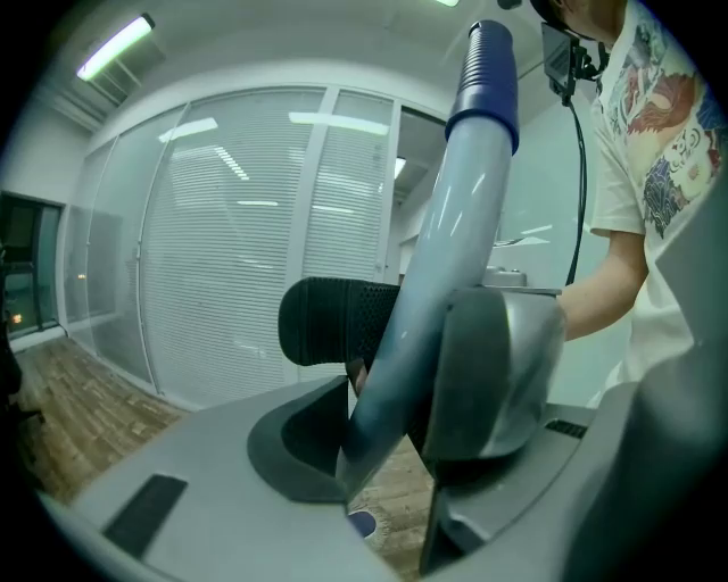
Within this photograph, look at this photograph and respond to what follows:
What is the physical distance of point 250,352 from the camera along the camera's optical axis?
2.863 feet

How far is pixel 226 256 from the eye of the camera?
0.80m

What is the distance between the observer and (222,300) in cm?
81.7

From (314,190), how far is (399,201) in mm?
3986

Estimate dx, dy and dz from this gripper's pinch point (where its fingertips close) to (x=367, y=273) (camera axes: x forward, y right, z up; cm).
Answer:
(85.3, -0.6, 14.0)

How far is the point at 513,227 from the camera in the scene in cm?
97.7

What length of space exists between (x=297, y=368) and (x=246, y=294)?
52.3 cm

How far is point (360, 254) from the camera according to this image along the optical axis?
943mm

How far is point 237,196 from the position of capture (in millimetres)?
778

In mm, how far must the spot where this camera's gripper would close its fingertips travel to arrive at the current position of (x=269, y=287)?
936

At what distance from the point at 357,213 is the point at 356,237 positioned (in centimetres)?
13.7

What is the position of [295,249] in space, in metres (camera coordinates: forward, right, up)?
(0.868, -0.389, 0.210)

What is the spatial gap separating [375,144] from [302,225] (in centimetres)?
68.7

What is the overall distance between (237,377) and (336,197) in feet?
4.15

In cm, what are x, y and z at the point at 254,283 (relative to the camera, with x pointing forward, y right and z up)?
(84.8, -62.7, 2.7)

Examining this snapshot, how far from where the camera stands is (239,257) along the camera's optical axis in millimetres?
817

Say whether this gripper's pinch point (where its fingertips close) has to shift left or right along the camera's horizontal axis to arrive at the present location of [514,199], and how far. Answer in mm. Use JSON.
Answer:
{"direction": "right", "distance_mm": 1065}

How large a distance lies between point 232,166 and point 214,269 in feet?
2.10

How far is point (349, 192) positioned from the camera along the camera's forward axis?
2.926 ft

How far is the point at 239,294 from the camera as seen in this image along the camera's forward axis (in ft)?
2.74

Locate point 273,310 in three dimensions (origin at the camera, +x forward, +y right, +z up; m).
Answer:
(0.882, -0.524, -0.125)

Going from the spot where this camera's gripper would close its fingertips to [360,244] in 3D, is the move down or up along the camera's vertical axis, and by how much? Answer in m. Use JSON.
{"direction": "up", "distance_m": 0.297}
